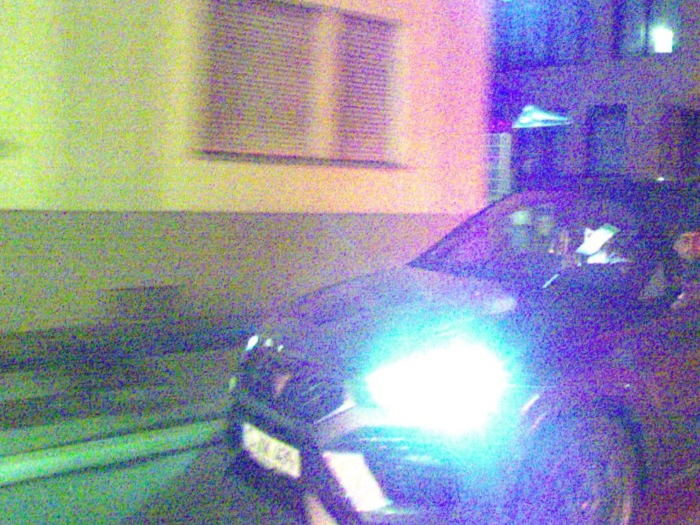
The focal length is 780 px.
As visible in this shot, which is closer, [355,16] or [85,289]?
[85,289]

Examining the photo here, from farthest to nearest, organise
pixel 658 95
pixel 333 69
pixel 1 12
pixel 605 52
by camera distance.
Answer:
pixel 605 52
pixel 658 95
pixel 333 69
pixel 1 12

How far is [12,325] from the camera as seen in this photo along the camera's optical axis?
7187 millimetres

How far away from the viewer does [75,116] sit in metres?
7.28

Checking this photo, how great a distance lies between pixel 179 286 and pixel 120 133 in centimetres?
149

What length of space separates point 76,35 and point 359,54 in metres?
3.02

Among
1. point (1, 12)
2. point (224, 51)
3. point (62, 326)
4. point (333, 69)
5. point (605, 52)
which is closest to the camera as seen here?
point (1, 12)

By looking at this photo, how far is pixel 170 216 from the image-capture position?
25.3ft

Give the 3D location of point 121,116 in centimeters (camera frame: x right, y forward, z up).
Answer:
(-204, 748, 130)

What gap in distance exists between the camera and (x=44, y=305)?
23.9 ft

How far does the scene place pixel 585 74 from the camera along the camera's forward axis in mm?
24081

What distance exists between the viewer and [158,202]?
7.75 m

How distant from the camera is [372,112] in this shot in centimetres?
903

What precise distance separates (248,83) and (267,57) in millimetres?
360

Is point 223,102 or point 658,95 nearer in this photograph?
point 223,102

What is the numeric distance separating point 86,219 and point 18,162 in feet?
2.29

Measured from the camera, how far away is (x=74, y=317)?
291 inches

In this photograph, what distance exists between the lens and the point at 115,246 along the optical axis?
7.51 metres

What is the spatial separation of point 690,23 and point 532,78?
6.16 metres

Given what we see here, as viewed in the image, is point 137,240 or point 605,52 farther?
point 605,52

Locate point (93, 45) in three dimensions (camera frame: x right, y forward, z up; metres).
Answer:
(-2.24, 7.28, 1.88)

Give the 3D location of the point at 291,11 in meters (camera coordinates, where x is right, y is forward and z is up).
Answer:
(-0.62, 8.45, 2.61)

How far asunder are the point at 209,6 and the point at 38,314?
127 inches
